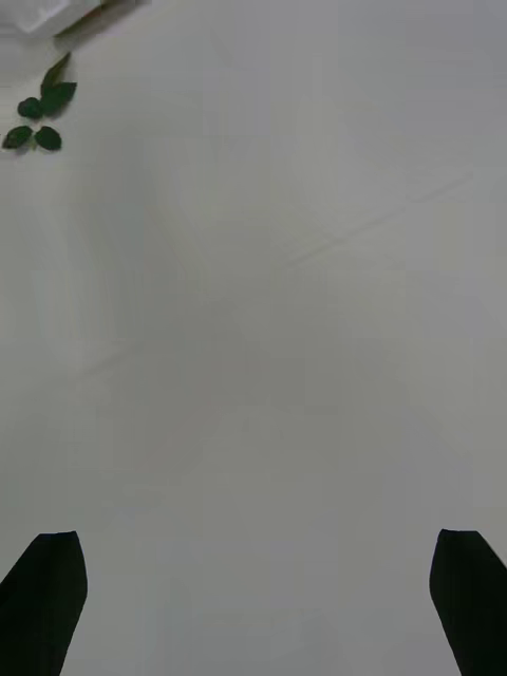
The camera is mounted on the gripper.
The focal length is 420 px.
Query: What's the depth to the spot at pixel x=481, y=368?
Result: 0.301 m
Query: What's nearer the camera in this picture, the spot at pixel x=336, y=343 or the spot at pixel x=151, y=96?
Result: the spot at pixel x=336, y=343
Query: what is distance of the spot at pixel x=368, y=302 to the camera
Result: 0.340 m
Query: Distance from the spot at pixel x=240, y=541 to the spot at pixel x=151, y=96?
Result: 0.486 m
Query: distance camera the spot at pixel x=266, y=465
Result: 0.336 m
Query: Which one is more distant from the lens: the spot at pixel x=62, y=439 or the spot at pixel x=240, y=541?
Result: the spot at pixel x=62, y=439
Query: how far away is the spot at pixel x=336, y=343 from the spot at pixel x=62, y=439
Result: 0.281 m
